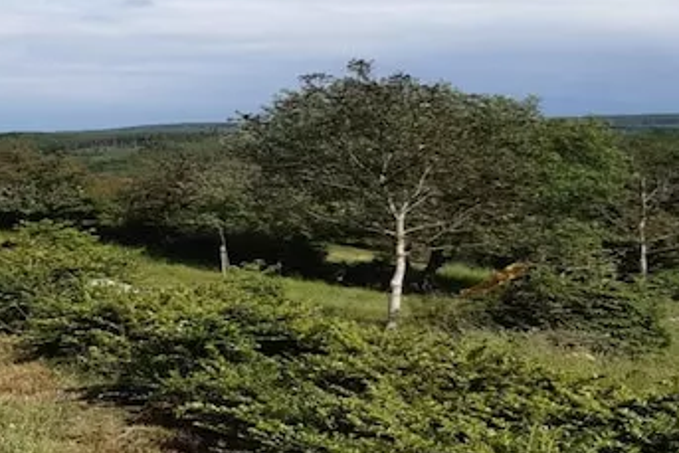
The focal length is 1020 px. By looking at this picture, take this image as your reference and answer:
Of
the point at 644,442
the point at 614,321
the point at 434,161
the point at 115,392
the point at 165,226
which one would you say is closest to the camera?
the point at 644,442

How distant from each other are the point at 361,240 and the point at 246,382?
29025 millimetres

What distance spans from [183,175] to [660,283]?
18.5m

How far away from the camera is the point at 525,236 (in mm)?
29162

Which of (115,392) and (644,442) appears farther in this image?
(115,392)

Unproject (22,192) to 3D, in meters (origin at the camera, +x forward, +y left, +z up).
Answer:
(31.14, 9.94, 1.01)

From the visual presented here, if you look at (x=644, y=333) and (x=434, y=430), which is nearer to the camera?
(x=434, y=430)

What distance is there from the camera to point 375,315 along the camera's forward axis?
70.9ft

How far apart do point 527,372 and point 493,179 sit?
56.1ft

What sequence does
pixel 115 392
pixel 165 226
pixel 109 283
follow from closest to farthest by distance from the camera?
pixel 115 392 < pixel 109 283 < pixel 165 226

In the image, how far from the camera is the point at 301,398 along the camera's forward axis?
442cm

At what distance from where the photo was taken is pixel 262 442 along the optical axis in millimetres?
4110

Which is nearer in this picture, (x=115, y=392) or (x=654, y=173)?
(x=115, y=392)

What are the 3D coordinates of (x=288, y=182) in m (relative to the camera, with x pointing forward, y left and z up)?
(23.31, 1.18, 0.99)

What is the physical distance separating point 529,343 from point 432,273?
2514 cm

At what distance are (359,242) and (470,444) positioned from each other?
30.8m

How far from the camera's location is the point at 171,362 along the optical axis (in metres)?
5.45

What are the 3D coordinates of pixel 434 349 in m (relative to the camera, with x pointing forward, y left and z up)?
(5.22, -0.45, -0.60)

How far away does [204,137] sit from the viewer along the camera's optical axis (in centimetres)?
4270

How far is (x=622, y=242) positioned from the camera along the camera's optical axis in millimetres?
35796

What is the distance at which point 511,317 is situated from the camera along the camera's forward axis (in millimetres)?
15271

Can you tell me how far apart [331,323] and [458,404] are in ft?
4.42

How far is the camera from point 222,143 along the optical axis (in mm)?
31265
